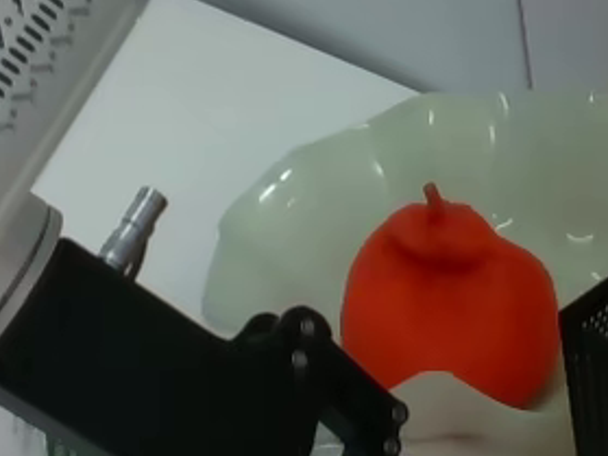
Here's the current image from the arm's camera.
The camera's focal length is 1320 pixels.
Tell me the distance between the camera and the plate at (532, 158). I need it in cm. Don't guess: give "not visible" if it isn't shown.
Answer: 59.5 cm
